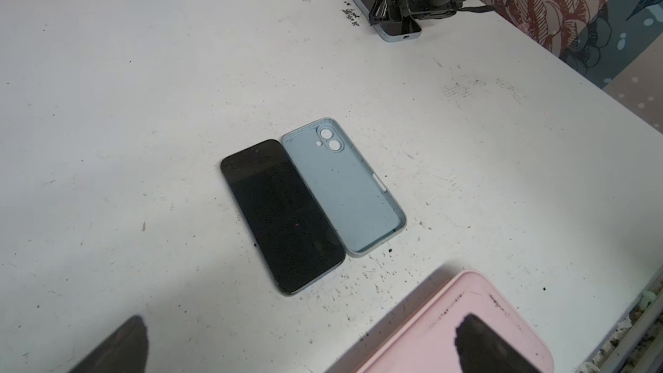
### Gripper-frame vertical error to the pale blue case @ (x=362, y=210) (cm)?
11.2 centimetres down

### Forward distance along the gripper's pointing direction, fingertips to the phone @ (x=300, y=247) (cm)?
16.4 centimetres

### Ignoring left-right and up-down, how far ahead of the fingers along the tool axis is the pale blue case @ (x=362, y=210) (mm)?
206 millimetres

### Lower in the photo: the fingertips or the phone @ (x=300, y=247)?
the fingertips

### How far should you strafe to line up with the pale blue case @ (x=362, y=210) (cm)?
6.9 centimetres right

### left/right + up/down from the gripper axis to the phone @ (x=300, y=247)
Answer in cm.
0.3 centimetres right, 12.0 centimetres down

